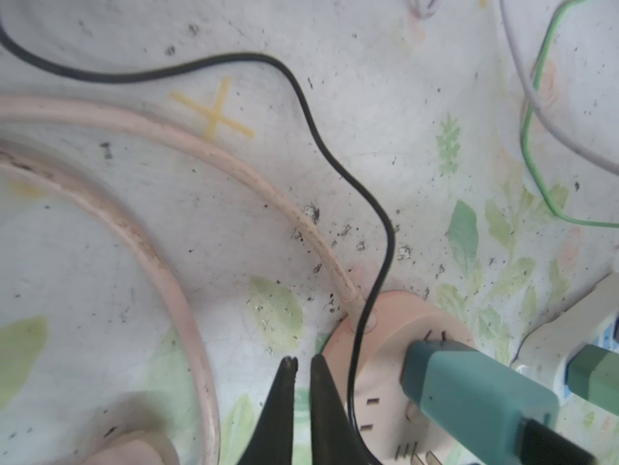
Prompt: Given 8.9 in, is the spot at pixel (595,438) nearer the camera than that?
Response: No.

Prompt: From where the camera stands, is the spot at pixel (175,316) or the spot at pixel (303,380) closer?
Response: spot at pixel (175,316)

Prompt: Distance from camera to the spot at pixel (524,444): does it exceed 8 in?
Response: No.

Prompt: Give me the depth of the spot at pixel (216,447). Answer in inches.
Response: 4.7

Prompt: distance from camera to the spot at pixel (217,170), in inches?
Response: 4.2

